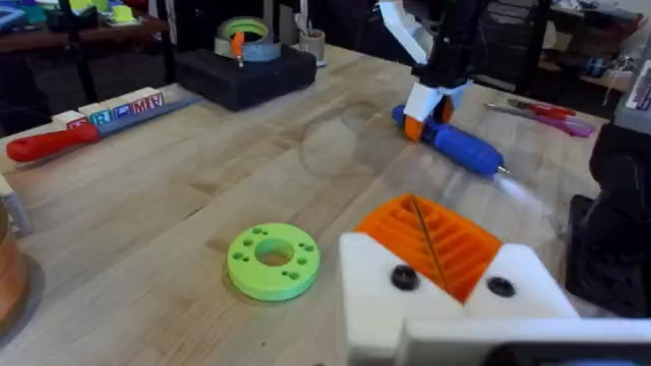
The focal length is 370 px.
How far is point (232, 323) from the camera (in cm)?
31.6
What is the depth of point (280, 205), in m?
0.450
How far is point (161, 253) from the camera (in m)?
0.371
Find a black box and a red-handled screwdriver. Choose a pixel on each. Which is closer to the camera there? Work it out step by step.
Black box: at (244, 70), depth ≈ 64.5 cm
Red-handled screwdriver: at (61, 137), depth ≈ 48.3 cm
Compare the depths: 48.3 < 64.5
Answer: red-handled screwdriver
